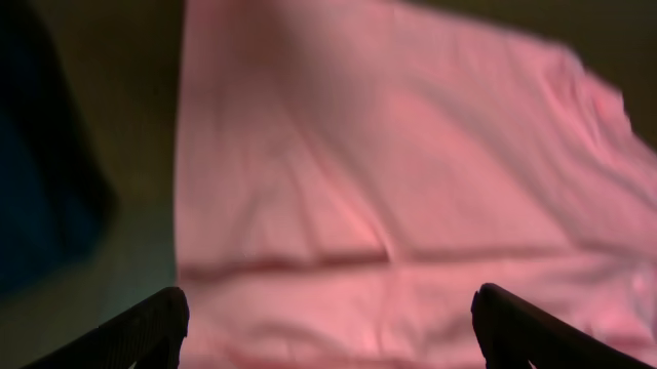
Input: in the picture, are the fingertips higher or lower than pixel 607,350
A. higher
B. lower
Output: A. higher
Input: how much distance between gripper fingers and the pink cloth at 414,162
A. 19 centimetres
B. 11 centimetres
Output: A. 19 centimetres
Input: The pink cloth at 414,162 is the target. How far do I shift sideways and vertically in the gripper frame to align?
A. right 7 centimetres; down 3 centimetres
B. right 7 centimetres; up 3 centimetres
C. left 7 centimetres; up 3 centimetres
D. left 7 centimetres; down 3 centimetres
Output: A. right 7 centimetres; down 3 centimetres
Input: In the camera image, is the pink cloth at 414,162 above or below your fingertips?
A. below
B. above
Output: B. above
